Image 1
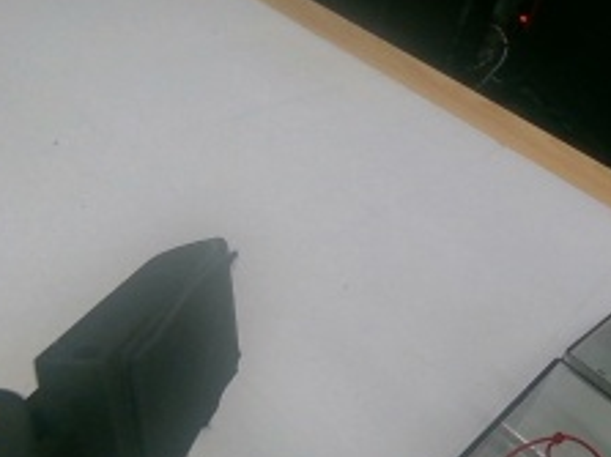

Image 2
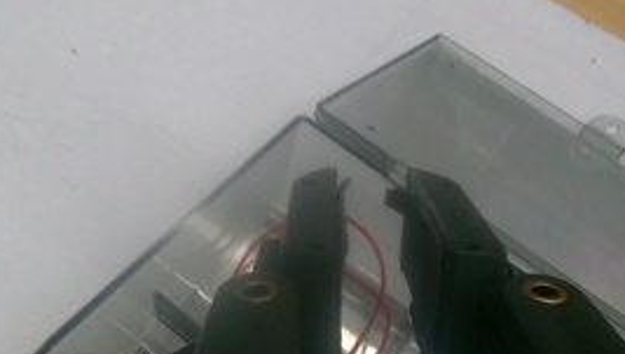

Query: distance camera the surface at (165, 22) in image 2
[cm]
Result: 22.6 cm
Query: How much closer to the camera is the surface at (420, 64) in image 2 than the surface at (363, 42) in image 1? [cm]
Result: 34.0 cm
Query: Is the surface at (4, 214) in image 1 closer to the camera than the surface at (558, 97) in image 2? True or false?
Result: false
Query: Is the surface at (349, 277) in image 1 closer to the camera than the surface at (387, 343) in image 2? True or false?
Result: false
